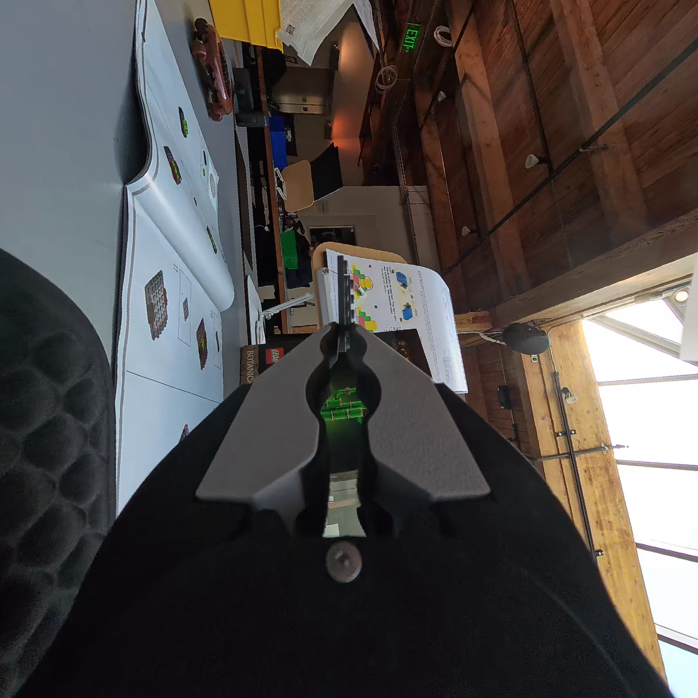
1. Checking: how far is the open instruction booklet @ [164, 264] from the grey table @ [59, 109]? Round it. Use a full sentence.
The estimated distance from the grey table @ [59, 109] to the open instruction booklet @ [164, 264] is 0.1m.
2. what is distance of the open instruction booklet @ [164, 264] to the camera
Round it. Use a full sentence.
The camera sees the open instruction booklet @ [164, 264] at a depth of 0.2m.
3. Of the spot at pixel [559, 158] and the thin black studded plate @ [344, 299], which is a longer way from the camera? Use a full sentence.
Between the spot at pixel [559, 158] and the thin black studded plate @ [344, 299], the greater distance from the camera belongs to the spot at pixel [559, 158].
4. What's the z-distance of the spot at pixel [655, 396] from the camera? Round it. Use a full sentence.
Relative to the camera, the spot at pixel [655, 396] sits at a depth of 3.0m.
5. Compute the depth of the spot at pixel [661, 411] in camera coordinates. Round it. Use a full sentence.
The scene depth at the spot at pixel [661, 411] is 3.0m.
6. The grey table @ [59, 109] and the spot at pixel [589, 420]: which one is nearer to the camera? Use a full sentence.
Of the grey table @ [59, 109] and the spot at pixel [589, 420], the shallower in depth is the grey table @ [59, 109].
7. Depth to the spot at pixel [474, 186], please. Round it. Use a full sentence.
From where the picture was taken, the spot at pixel [474, 186] is about 4.3m away.
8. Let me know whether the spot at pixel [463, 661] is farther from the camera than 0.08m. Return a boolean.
False
